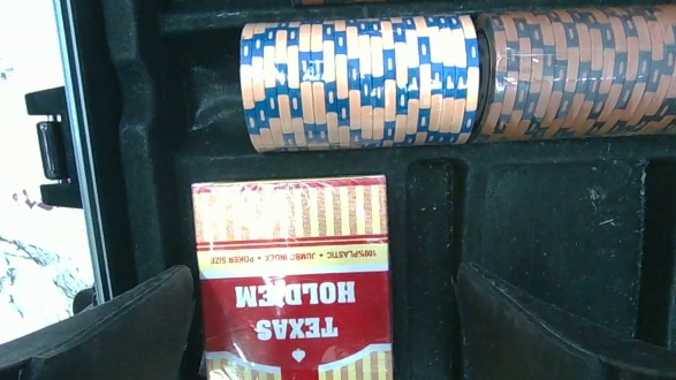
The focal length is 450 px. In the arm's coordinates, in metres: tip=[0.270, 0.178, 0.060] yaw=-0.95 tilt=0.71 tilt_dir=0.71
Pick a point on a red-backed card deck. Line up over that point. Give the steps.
Red-backed card deck: at (293, 252)
Where the gripper would land: (325, 269)
Gap right in the picture ≈ -0.011 m
Gap up in the picture ≈ 0.007 m
Picture right, in the arm's axes = (cos(yaw), sin(yaw)) = (cos(-0.95), sin(-0.95)) = (0.582, -0.813)
Picture up, in the arm's axes = (-sin(yaw), cos(yaw)) = (0.813, 0.582)
Move = gap right × picture right + gap up × picture up = -0.011 × (0.582, -0.813) + 0.007 × (0.813, 0.582) = (-0.001, 0.013) m
New position = tip + move = (0.270, 0.178) + (-0.001, 0.013) = (0.269, 0.191) m
Distance to move = √((-0.001)² + 0.013²) = 0.013 m
Lined up before the move (within 0.02 m)? 0.013 < 0.02, so yes
